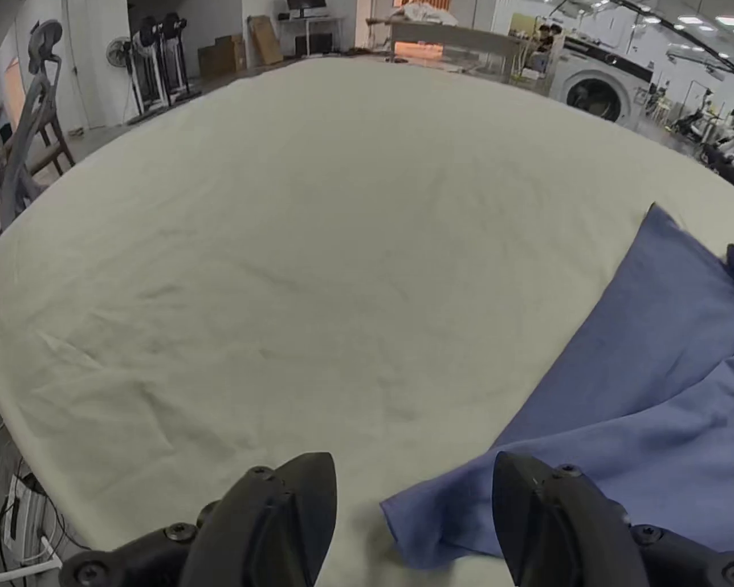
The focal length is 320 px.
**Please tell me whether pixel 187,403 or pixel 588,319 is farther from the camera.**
pixel 588,319

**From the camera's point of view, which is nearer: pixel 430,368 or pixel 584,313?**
pixel 430,368

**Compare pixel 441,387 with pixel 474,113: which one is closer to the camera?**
pixel 441,387

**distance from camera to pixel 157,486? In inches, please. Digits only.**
4.7

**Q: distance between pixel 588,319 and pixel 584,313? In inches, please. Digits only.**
0.4

